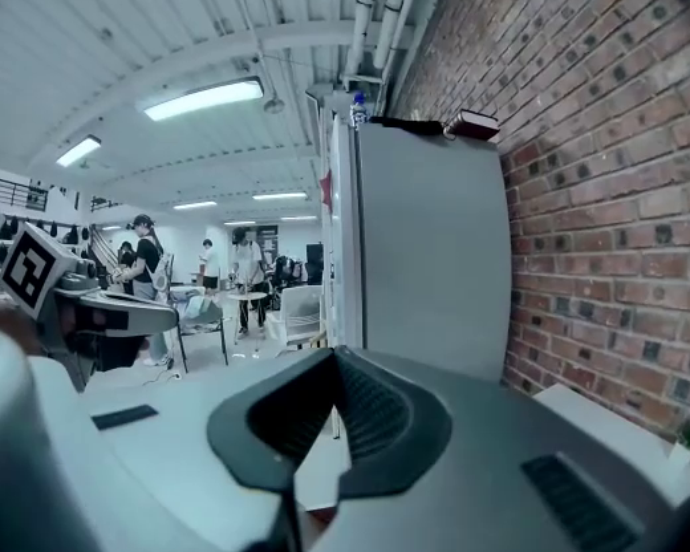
**how far away is the spot at (417, 94) from the camera in this shot
[metres] Number only.**
1.05

**Compute the depth of the spot at (167, 147) in camera coordinates. [metres] Number only.**
2.11

**Determine the additional camera distance of the spot at (226, 356) over the spot at (224, 74). [metres] Number only.**
0.87

**I want to know how far the spot at (313, 263) is from the camera. [metres] Number only.**
3.86

**Determine whether the spot at (386, 291) is positioned at a distance of less than 0.3 m from the camera.**
No.

**Distance from the spot at (313, 263) to the spot at (281, 118) in metres? Number only.**
2.54

